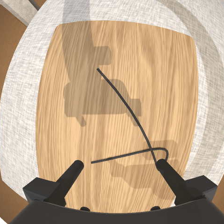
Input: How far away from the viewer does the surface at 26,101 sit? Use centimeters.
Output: ~24.0 centimeters
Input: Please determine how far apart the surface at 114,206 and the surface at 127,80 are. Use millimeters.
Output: ~303 millimeters
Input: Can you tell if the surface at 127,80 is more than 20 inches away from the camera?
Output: no
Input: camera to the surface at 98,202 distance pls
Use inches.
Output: ~9.0 inches
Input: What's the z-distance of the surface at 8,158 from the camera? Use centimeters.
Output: ~25.2 centimeters
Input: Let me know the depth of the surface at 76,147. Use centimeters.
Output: ~22.9 centimeters
